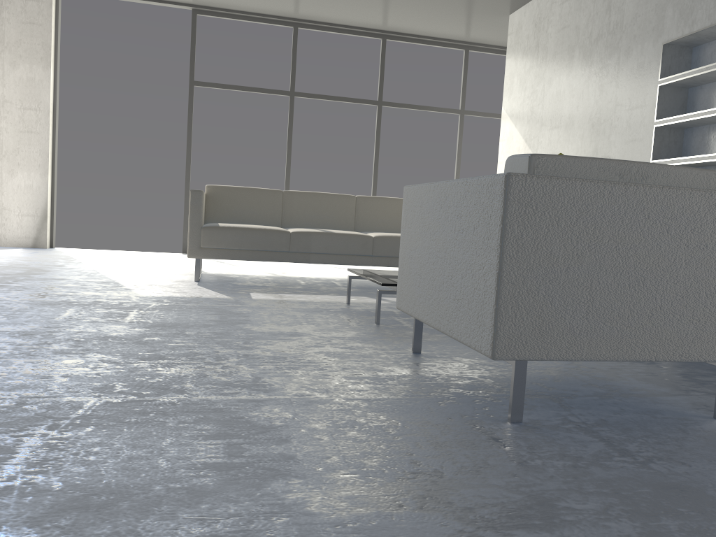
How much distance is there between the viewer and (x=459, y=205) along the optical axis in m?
1.68

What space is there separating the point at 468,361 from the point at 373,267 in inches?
160

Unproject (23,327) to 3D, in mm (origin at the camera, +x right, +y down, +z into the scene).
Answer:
(-1212, 214, 2246)

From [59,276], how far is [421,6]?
4.04 meters

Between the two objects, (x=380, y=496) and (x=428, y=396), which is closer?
(x=380, y=496)

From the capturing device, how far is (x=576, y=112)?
474cm

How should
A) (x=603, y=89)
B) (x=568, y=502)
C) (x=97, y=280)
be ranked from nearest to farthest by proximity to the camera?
(x=568, y=502) < (x=97, y=280) < (x=603, y=89)

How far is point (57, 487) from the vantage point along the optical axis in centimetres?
101

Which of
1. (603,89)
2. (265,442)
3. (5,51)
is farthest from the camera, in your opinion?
(5,51)

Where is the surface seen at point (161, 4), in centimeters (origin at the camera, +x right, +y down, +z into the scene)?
(-196, -262, 616)

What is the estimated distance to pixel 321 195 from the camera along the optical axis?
474 centimetres

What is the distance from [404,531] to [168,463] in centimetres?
46

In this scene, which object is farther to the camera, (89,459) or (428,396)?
(428,396)

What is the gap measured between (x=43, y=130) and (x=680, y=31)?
537 cm

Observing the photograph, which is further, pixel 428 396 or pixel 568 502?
pixel 428 396

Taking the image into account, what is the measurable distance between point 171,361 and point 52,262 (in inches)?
130

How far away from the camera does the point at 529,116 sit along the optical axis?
5455mm

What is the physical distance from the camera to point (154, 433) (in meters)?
1.27

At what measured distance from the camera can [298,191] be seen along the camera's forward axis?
15.4ft

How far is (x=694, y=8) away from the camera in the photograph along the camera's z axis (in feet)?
11.8

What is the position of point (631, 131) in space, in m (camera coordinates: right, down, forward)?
(1.81, -0.91, 4.11)

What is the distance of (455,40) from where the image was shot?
22.4ft

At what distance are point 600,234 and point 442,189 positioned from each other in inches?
19.2
